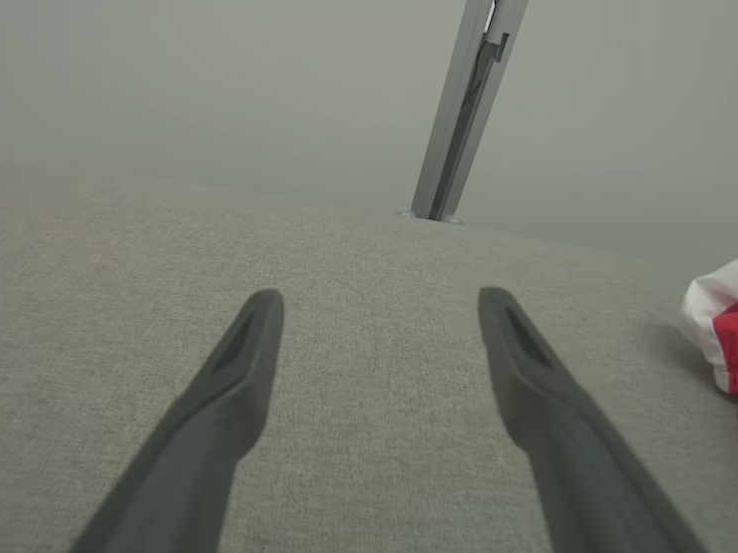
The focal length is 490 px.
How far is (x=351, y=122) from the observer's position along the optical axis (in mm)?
648

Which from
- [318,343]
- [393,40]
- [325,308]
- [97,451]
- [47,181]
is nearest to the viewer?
[97,451]

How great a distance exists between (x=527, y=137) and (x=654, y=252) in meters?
0.306

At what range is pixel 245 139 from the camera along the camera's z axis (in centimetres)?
65.8

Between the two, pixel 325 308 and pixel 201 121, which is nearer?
pixel 325 308

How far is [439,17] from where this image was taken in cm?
57.8

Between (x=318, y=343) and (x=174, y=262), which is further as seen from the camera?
(x=174, y=262)

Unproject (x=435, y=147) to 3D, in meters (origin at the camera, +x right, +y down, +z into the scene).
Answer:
(0.092, -0.178, 0.678)

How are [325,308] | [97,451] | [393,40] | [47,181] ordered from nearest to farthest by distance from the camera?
1. [97,451]
2. [325,308]
3. [47,181]
4. [393,40]

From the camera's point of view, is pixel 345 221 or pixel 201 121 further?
pixel 201 121

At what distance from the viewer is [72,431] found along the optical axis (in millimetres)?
198

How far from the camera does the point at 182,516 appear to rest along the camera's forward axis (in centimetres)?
6.6

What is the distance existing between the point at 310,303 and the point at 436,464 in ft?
0.373

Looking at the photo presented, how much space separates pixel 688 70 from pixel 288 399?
2.258 ft

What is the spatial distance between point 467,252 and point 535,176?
0.383m

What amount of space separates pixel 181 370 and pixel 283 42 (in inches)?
19.08

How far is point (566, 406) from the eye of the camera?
74 millimetres

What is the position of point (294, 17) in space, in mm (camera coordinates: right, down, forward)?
(-89, -309, 572)

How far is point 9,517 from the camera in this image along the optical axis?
17.0cm

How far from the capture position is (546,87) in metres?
0.636

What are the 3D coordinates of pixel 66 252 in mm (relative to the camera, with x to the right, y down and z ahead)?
(-173, -14, 289)

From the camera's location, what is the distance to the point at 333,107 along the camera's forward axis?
0.636 m

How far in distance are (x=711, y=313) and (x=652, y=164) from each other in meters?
0.494
